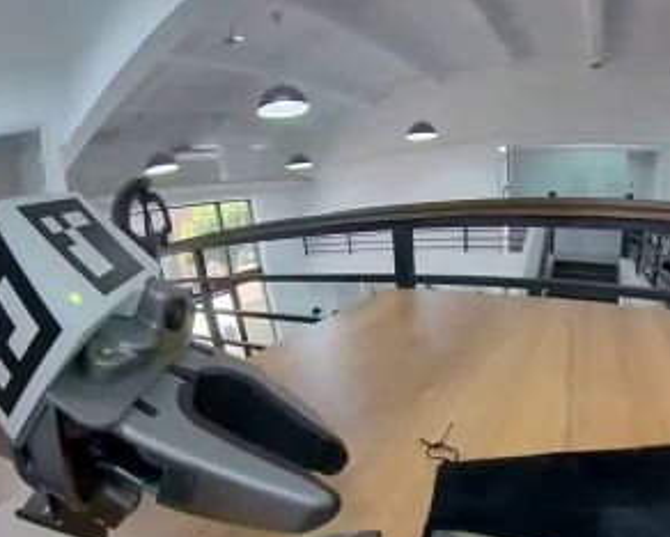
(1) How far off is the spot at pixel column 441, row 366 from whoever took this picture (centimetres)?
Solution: Depth: 46.1 centimetres.
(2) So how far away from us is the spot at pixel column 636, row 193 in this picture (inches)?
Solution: The camera is 188.3 inches from the spot at pixel column 636, row 193.
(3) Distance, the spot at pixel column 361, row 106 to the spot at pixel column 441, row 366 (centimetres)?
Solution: 712.4 centimetres or so.
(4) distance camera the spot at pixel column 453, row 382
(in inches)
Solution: 16.1 inches or so.
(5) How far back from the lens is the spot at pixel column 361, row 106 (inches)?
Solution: I'd estimate 266.6 inches.
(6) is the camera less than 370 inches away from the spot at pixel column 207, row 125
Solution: yep
